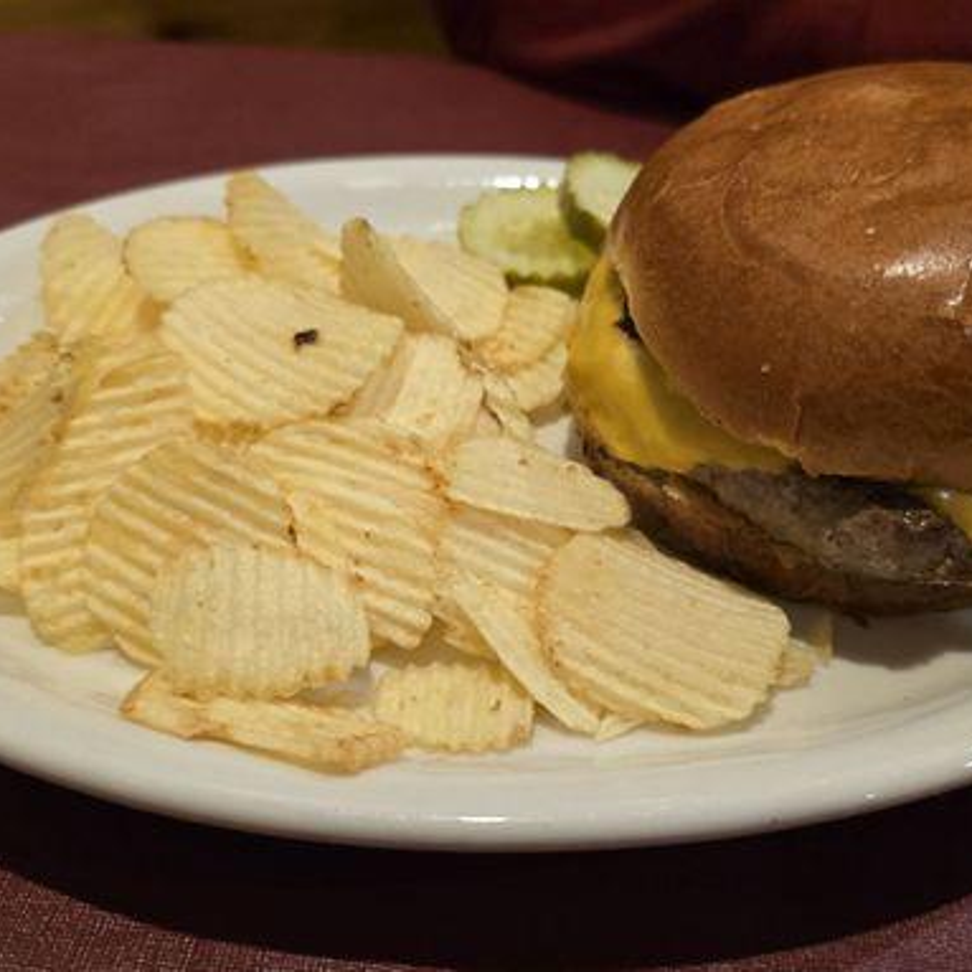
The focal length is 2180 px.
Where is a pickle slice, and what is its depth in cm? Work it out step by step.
Position in the image: (526, 239)
Opposite edges: (468, 206), (587, 270)
Apparent span = √((587 − 468)² + (270 − 206)²) = 135 px
True span ≈ 2.9 cm
Distance from the camera = focal length × true span / apparent span = 2180 × 2.9 / 135 = 46.8 cm
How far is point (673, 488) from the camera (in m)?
0.368
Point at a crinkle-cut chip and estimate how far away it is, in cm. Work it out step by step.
Position in the image: (85, 473)
Opposite edges: (34, 628), (151, 336)
Apparent span = √((151 − 34)² + (628 − 336)²) = 315 px
True span ≈ 5.2 cm
Distance from the camera = focal length × true span / apparent span = 2180 × 5.2 / 315 = 36.0 cm
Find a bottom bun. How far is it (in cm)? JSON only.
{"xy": [823, 569], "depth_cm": 35.8}
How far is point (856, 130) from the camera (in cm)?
35.7
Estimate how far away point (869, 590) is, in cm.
35.9
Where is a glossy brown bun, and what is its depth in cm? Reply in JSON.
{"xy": [955, 288], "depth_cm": 33.5}
